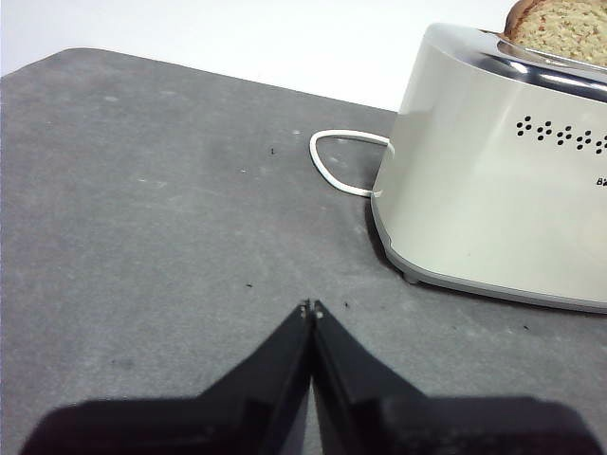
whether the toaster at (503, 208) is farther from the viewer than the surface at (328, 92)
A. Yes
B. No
B
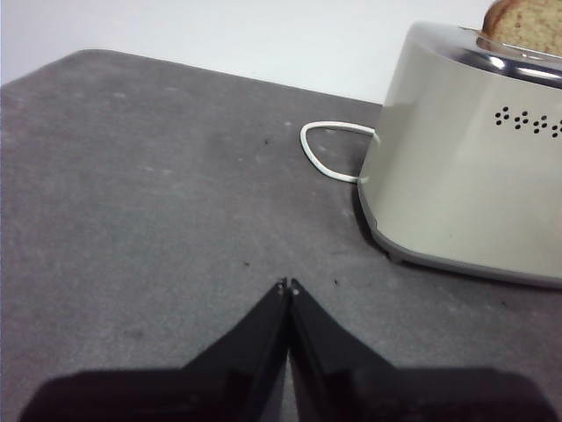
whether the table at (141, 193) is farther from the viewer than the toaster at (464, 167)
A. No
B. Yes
B
